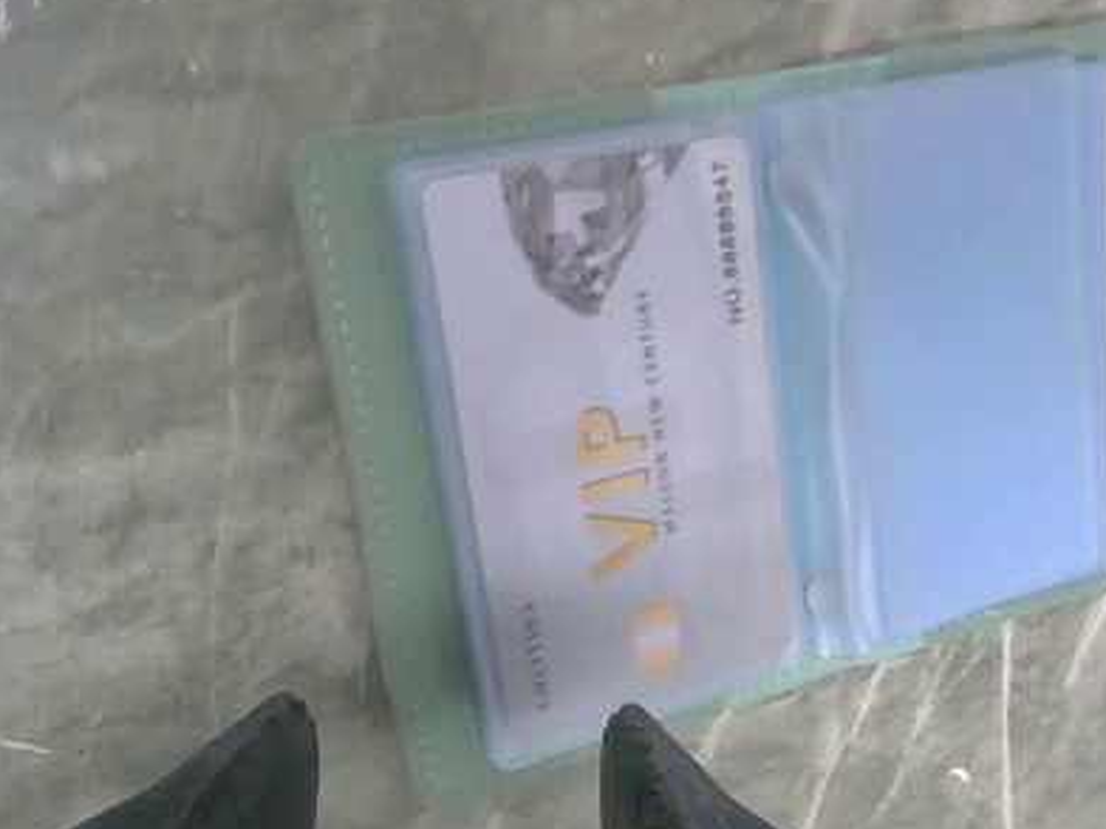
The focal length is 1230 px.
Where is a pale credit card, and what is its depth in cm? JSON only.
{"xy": [595, 250], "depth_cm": 19.0}
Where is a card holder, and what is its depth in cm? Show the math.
Location: (736, 326)
Opposite edges: (715, 83), (804, 676)
Apparent size = √((804 − 715)² + (676 − 83)²) = 600 px
Real size ≈ 10.2 cm
Depth = focal length × real size ÷ apparent size = 1230 × 10.2 ÷ 600 = 20.9 cm
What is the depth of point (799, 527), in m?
0.211
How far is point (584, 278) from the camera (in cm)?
19.0
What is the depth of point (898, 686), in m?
0.235
